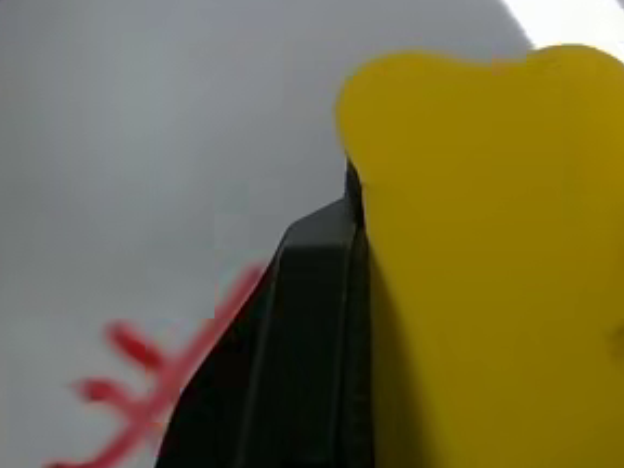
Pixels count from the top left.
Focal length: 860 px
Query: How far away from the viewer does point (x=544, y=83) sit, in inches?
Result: approximately 3.7 in
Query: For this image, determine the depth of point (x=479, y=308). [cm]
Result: approximately 8.7 cm
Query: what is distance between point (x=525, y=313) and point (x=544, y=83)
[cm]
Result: approximately 2.6 cm
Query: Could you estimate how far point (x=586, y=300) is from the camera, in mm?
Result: approximately 85 mm
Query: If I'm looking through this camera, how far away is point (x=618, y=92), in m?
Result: approximately 0.091 m
